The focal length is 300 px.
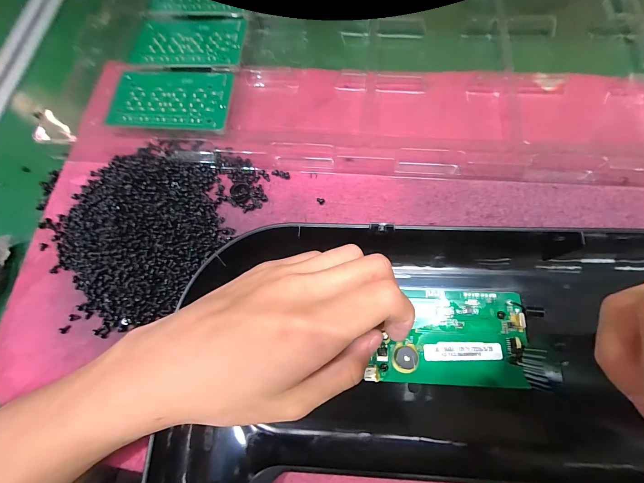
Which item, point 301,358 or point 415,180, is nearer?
point 301,358

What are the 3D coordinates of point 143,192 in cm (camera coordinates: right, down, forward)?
(-14.0, -3.8, 23.9)

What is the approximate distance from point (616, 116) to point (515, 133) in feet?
0.296

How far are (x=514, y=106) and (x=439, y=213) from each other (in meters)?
0.120

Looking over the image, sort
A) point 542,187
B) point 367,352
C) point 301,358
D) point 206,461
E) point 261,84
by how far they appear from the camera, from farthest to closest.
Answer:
1. point 261,84
2. point 542,187
3. point 206,461
4. point 367,352
5. point 301,358

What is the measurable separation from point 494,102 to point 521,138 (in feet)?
0.136

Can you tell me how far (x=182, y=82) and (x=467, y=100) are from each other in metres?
0.253

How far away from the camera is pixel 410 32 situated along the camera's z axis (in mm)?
290

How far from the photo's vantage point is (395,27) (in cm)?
28.9

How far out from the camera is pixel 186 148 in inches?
10.33

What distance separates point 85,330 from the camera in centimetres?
22.6

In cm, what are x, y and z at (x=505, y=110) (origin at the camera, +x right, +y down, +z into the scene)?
(15.7, -11.1, 25.6)

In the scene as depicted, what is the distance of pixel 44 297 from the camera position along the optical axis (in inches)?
9.28

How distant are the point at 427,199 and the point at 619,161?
0.154m

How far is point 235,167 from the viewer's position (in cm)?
25.6

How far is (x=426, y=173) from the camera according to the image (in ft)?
0.808

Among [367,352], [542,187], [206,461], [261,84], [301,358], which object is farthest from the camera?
[261,84]

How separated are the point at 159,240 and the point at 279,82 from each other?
174mm

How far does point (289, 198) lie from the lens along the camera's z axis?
24.8 cm

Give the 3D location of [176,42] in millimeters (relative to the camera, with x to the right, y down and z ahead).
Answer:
(-137, -188, 286)

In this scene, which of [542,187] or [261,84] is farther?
[261,84]

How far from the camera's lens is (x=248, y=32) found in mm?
290
